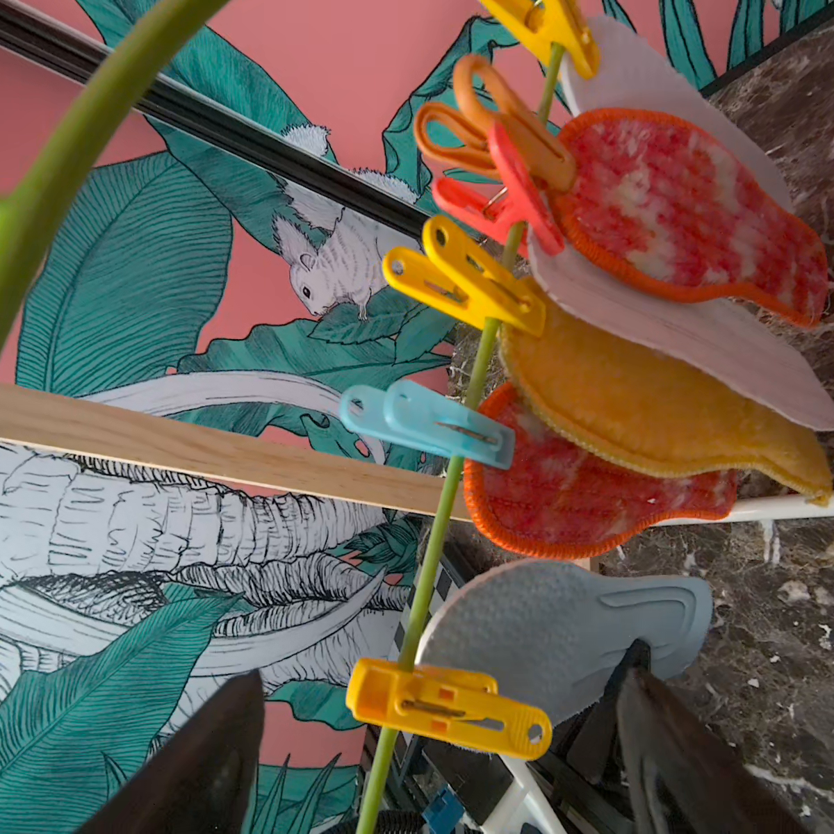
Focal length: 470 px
If the gripper stays put, must the fuzzy yellow insole move to the right to align with it? Return JSON.
=> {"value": false}
The yellow peg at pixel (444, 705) is fixed in place; which horizontal direction should the white bar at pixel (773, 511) be shifted to reach it? Return JSON.
=> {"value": "left"}
To head to the yellow peg, should the fuzzy yellow insole move down or up in the image? Return JSON.
=> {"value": "down"}
Measured from the camera, is the yellow peg farther or closer than the white bar? Return JSON.
=> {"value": "closer"}
To get the yellow peg to the white bar, which way does it have to go in the frame: down or up? Return JSON.
=> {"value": "up"}
Camera-relative depth: does the fuzzy yellow insole move closer or farther to get to the white bar? Return JSON.
=> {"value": "farther"}
